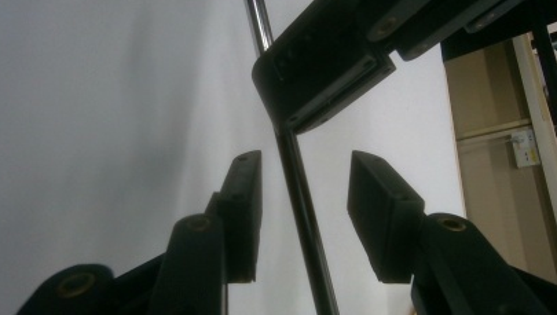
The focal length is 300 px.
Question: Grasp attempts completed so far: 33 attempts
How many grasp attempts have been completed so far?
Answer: 33 attempts

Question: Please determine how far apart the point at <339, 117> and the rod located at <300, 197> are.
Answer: roughly 14.2 centimeters

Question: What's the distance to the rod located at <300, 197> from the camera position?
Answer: roughly 10.3 centimeters

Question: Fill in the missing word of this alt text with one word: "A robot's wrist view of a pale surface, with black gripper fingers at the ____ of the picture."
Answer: bottom

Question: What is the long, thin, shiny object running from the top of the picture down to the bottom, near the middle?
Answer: It is a dark metallic rod.

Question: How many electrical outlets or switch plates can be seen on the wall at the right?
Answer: There is one.

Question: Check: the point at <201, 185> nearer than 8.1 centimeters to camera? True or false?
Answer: false

